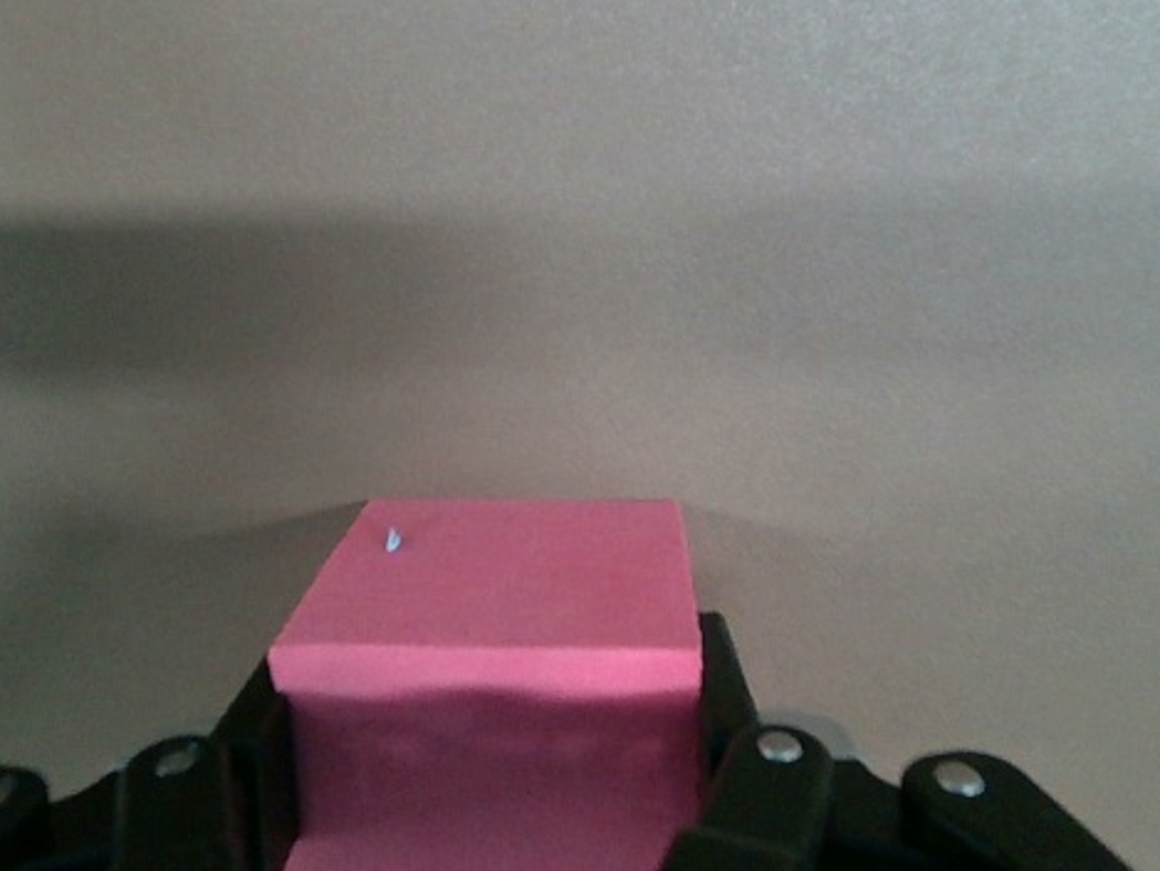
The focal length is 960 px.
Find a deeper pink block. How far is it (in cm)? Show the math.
Location: (490, 681)
Edges: (288, 696), (698, 696)
Size in pixels = 698 - 288 = 410 px
Real size ≈ 5.4 cm
Distance = focal length * real size / size in pixels = 960 * 5.4 / 410 = 12.6 cm
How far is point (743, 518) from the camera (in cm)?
18.3
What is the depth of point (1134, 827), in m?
0.193
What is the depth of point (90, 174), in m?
0.173
